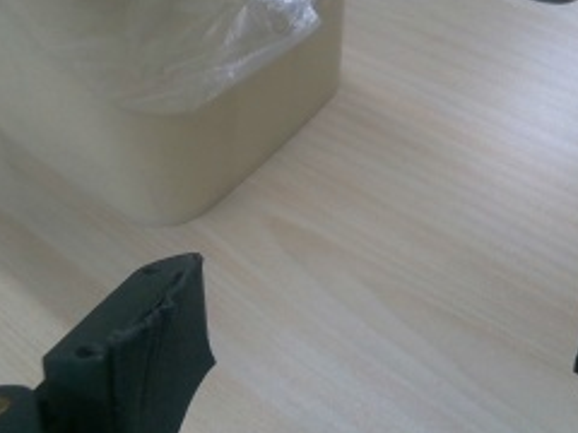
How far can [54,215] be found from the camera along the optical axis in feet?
0.80

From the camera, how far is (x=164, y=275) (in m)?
0.09

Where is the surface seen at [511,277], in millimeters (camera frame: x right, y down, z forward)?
(93, 25, 208)

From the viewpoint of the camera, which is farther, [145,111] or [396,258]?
[396,258]

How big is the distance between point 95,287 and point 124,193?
4.0 centimetres

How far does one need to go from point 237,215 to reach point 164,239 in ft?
0.11

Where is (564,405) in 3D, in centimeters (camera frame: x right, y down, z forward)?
(9.9, 6.8, 17.5)

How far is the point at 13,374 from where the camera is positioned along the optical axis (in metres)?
0.20

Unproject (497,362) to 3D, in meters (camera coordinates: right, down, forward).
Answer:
(0.078, 0.055, 0.187)

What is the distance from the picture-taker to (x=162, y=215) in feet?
0.75

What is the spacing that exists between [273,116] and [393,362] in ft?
0.39

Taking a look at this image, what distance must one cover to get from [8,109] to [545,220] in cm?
23.9

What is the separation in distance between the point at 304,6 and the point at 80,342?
137mm

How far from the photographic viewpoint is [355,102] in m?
0.28

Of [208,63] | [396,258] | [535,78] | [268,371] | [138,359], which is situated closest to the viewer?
[138,359]

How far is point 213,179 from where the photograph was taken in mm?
229

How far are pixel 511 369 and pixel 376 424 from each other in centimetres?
5.5

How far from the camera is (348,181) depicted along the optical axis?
0.805 feet

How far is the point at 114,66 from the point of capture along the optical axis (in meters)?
0.16

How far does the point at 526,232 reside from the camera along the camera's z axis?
0.725 feet

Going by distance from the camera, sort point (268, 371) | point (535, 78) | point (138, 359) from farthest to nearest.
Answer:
point (535, 78), point (268, 371), point (138, 359)

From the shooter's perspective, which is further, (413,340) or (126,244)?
(126,244)

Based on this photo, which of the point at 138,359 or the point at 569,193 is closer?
the point at 138,359
